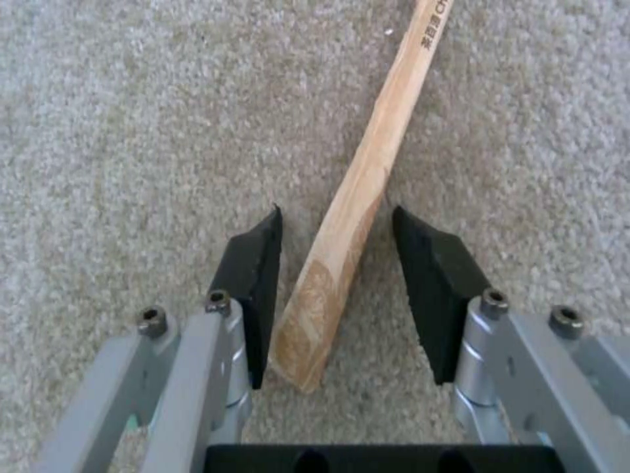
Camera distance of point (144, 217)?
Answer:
5.4 in.
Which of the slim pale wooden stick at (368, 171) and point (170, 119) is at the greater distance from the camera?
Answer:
Point (170, 119).
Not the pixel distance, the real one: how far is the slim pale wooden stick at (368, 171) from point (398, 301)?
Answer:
1.5 in.
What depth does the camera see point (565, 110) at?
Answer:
5.1 in.
